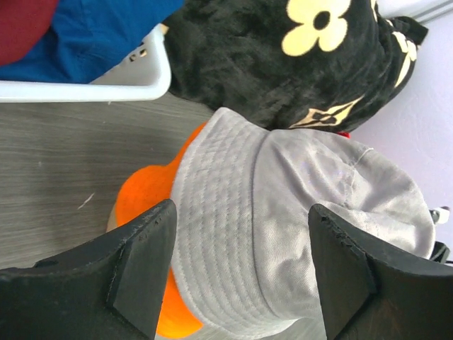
Which side edge of the image is the orange hat at (146,188) not close to, left or right? -> right
After a quarter turn clockwise, is the grey hat at (257,173) below or above the orange hat at (146,188)? -> below
